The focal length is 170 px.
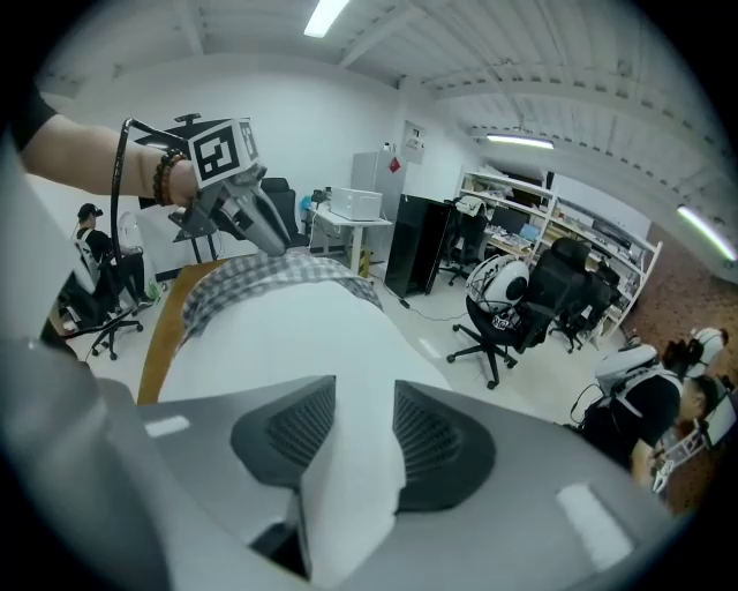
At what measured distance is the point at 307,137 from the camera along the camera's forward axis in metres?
1.571

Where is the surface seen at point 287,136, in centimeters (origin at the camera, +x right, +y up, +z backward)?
(-91.6, 168.0, -147.0)

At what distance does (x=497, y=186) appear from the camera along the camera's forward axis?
9.737 feet

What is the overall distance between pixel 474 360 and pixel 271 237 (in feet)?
5.073

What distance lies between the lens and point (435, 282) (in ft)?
7.480

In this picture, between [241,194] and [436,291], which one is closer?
[241,194]

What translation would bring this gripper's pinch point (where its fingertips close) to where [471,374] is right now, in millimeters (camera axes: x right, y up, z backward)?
(744, -574, -1024)

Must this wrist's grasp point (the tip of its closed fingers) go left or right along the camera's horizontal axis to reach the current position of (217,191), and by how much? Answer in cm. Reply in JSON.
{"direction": "left", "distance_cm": 17.4}

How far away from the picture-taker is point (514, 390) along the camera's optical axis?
100.5 centimetres

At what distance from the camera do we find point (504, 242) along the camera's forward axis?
210.7cm

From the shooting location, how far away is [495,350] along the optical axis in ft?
3.923

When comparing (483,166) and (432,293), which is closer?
(432,293)

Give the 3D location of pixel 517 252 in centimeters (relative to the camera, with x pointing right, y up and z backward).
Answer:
(193.8, 49.7, -192.8)

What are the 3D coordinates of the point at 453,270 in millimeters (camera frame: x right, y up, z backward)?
(1216, 280, -2458)

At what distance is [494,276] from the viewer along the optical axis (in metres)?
1.030

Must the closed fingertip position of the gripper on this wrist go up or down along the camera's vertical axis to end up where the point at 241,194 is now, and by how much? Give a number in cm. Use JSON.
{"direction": "up", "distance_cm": 17.0}

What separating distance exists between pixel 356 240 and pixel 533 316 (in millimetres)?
1488

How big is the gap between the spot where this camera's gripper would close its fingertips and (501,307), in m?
1.240

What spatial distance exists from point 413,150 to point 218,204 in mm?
2856

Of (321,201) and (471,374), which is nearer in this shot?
(471,374)

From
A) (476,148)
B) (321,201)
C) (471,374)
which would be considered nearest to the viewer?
(471,374)

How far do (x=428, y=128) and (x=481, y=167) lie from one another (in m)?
1.766

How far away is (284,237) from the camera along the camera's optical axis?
0.870 feet

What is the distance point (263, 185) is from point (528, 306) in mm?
2488

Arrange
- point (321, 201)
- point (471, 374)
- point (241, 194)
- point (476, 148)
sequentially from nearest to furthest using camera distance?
1. point (241, 194)
2. point (471, 374)
3. point (321, 201)
4. point (476, 148)

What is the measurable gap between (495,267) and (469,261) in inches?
44.00

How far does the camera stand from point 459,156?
2.644m
